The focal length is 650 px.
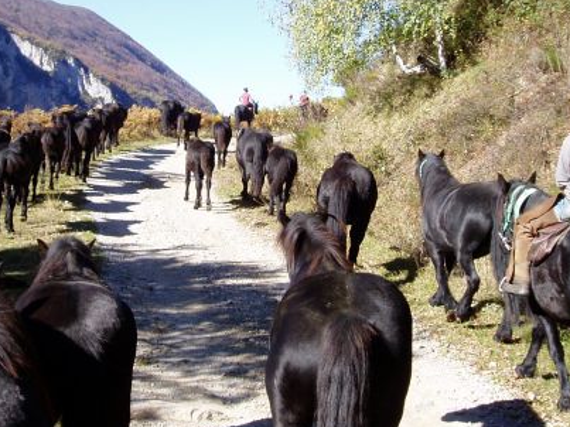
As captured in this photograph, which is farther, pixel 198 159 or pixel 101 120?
pixel 101 120

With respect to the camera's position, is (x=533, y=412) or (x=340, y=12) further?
(x=340, y=12)

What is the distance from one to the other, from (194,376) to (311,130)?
12.2 metres

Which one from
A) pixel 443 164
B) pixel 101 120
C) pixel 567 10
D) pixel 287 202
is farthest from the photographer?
pixel 101 120

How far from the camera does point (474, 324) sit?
25.8 ft

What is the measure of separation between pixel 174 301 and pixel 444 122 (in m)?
7.28

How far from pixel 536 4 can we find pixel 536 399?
10317 mm

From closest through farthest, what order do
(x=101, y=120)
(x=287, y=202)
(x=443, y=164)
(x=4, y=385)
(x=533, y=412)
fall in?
(x=4, y=385)
(x=533, y=412)
(x=443, y=164)
(x=287, y=202)
(x=101, y=120)

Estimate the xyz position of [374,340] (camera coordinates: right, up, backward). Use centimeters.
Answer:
(42, -61, -325)

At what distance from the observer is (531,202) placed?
6.63 meters

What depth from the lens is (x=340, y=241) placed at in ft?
15.2

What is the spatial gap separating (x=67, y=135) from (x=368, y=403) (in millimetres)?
16451

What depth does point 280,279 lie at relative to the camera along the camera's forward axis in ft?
33.6

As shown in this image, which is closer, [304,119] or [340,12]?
[340,12]

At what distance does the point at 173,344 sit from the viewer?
7462 millimetres

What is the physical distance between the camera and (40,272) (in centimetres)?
426

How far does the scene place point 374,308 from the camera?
137 inches

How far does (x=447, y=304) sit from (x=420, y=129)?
6.61 meters

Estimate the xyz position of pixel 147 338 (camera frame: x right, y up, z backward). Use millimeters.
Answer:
(-1601, -1454, -7517)

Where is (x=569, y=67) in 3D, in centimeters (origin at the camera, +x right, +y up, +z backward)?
(475, 248, -1139)

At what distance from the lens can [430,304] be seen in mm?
8609

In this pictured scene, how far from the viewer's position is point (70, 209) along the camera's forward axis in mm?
14252

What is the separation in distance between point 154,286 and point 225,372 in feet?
10.7
